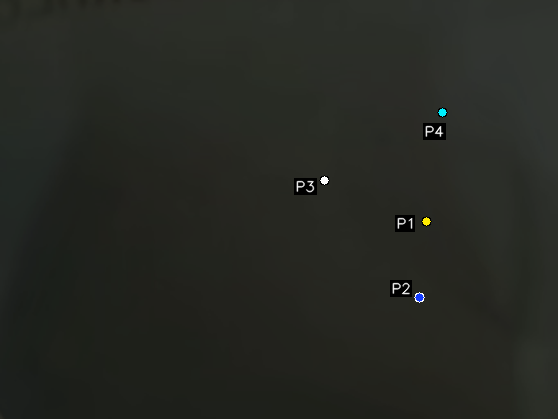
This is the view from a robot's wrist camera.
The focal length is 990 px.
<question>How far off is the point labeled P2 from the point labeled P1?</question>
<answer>0.017 m</answer>
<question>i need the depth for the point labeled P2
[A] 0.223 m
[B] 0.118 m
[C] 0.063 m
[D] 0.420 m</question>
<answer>[A]</answer>
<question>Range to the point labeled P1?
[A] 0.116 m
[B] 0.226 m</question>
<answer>[B]</answer>
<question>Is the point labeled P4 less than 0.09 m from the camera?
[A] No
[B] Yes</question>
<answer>[A]</answer>
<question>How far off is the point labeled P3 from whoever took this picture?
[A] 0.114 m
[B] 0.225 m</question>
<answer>[B]</answer>
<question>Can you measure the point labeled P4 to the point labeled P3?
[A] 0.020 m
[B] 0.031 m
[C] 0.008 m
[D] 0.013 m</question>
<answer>[B]</answer>
